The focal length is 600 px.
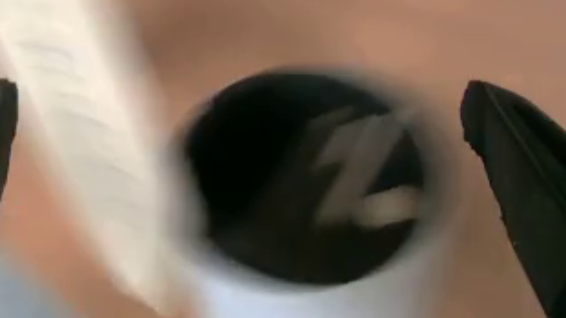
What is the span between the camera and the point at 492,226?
505 millimetres

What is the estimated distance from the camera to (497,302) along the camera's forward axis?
1.546ft

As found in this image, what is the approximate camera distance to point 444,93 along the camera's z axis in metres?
0.605

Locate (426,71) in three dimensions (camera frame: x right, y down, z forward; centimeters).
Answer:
(14.4, -9.1, 62.9)

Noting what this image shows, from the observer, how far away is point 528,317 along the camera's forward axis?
46.2 centimetres

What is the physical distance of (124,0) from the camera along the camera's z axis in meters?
0.760

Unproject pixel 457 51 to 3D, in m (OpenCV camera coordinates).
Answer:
(0.177, -0.112, 0.636)

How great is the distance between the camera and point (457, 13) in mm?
671

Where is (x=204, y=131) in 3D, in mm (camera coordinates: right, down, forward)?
(-44, -15, 324)

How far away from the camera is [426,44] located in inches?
25.79

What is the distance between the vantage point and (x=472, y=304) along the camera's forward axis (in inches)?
18.57

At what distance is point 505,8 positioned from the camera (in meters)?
0.663
